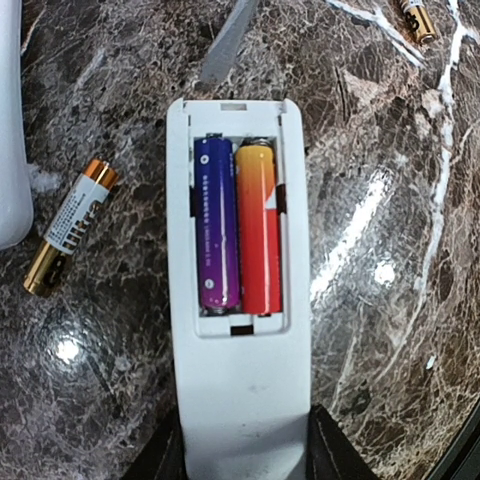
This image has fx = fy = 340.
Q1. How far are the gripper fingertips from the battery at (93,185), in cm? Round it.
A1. Estimated at 8 cm.

